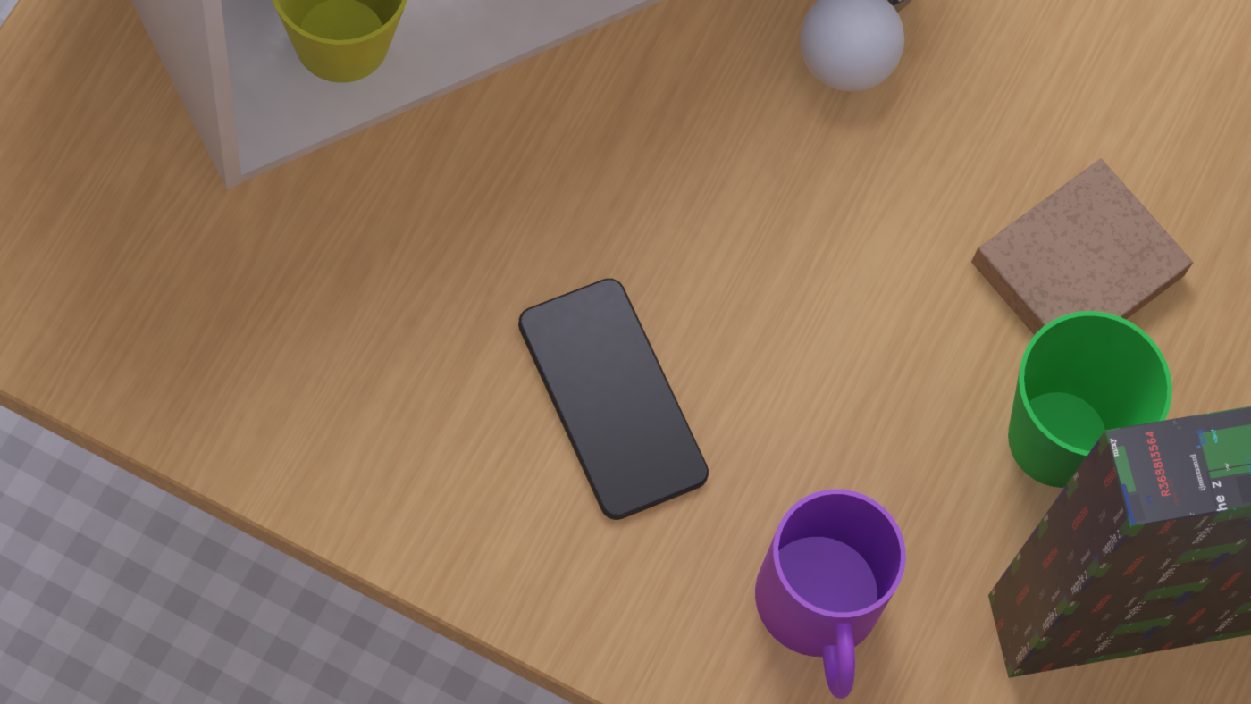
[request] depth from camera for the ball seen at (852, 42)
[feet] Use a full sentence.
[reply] The ball seen at (852, 42) has a depth from the camera of 6.1 feet.
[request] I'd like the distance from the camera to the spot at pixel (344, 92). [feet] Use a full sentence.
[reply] In this image, the depth of the spot at pixel (344, 92) is roughly 6.1 feet.
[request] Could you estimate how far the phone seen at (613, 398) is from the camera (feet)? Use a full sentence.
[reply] From the look of it, the phone seen at (613, 398) is 5.9 feet from the camera.
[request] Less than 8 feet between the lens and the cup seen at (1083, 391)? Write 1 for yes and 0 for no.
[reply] 1
